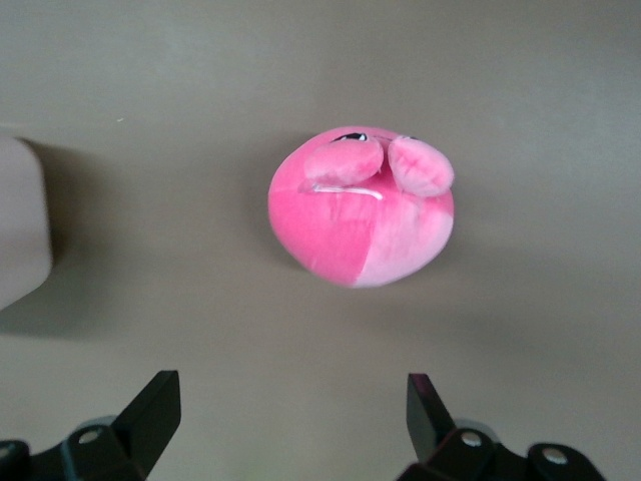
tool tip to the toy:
7.8 inches
